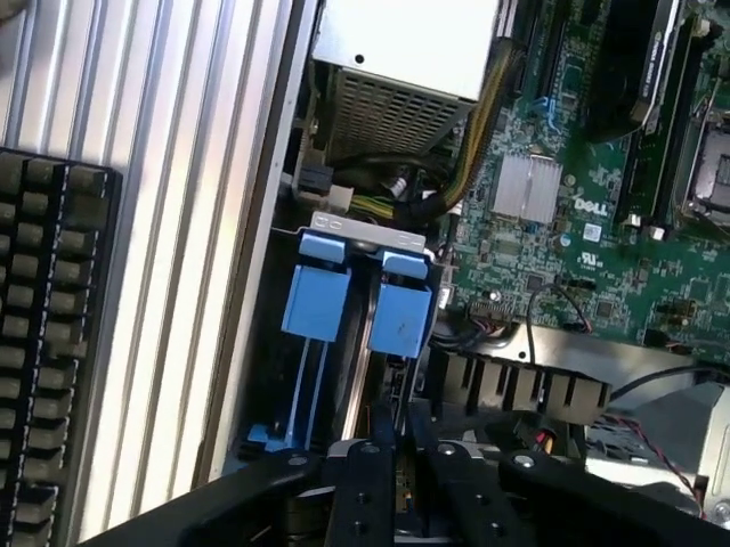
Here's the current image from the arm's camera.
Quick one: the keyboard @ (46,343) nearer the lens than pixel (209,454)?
Nope

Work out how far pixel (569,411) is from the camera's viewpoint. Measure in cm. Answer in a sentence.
Pixel (569,411) is at a depth of 25.2 cm.

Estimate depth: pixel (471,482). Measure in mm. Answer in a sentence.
Pixel (471,482) lies at roughly 91 mm from the camera.

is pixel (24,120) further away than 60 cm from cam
Nope

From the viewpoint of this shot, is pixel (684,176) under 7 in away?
Nope

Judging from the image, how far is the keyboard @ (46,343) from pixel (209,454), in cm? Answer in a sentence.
Measured point to point, the keyboard @ (46,343) and pixel (209,454) are 19.8 cm apart.

